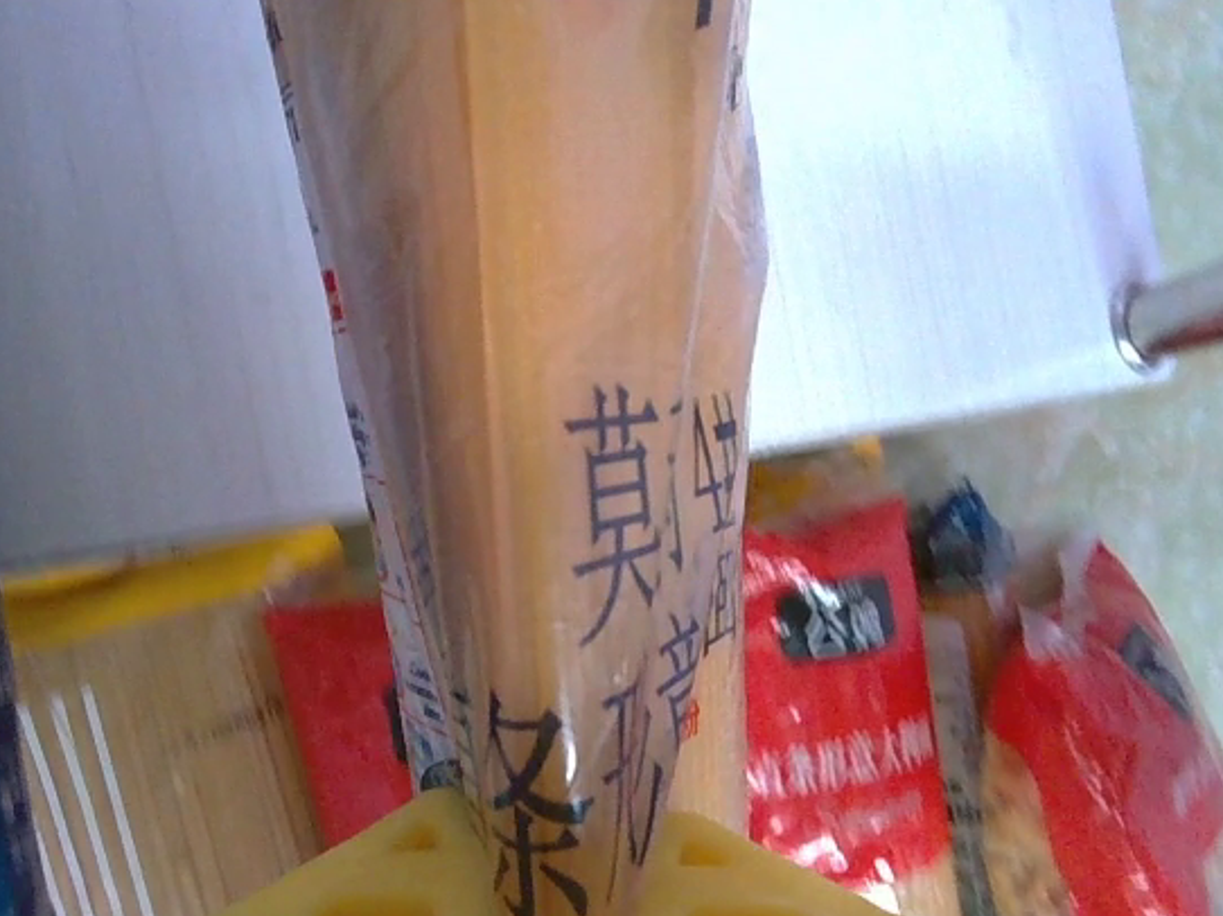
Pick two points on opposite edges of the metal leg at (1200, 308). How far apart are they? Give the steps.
Physical span ~ 2.4 cm
Opposite edges: (1189, 272), (1211, 344)
Span in pixels = sqrt((1211 - 1189)**2 + (344 - 272)**2) = 75 px
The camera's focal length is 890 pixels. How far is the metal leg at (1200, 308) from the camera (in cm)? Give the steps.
Depth = focal length * physical span / span in pixels = 890 * 2.4 / 75 = 28.5 cm
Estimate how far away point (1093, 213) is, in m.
0.29
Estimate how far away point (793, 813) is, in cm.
23.5
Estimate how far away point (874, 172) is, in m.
0.24
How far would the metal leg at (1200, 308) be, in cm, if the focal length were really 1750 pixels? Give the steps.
Depth = focal length * physical span / span in pixels = 1750 * 2.4 / 75 = 56.0 cm
